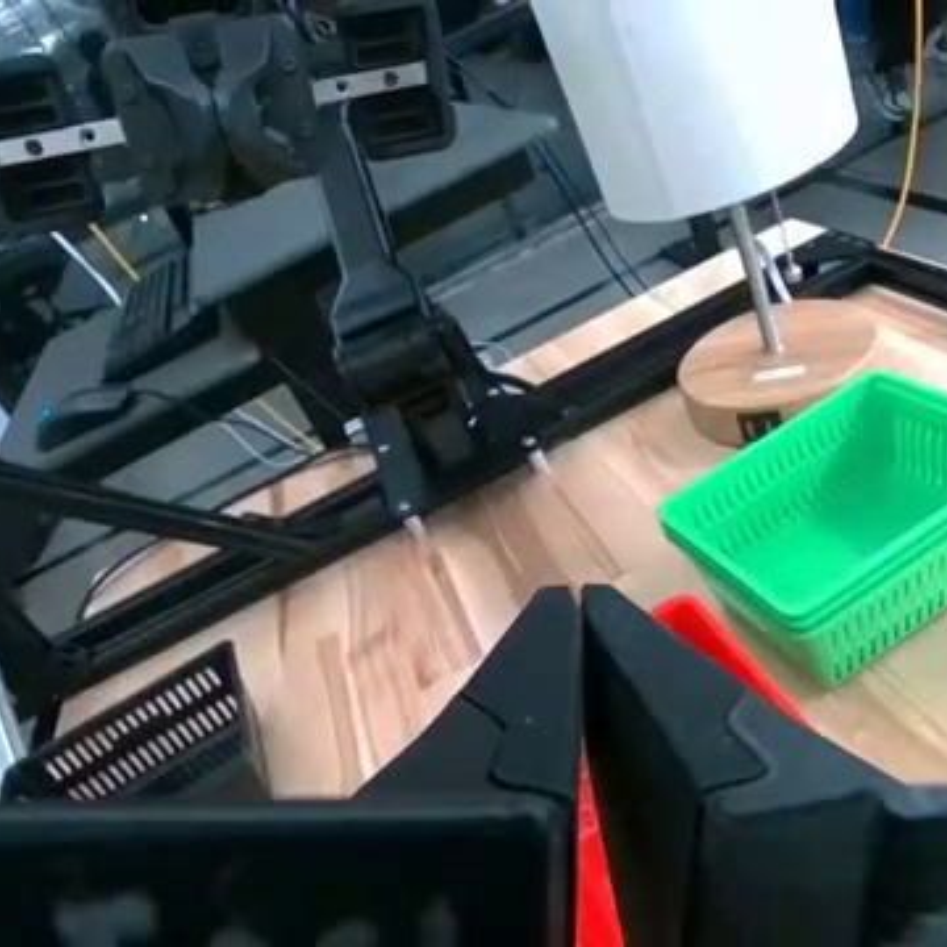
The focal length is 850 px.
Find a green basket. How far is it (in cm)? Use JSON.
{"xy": [861, 516], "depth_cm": 46.9}
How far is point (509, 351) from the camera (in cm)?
284.2
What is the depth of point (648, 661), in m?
0.080
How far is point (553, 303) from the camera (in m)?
3.025
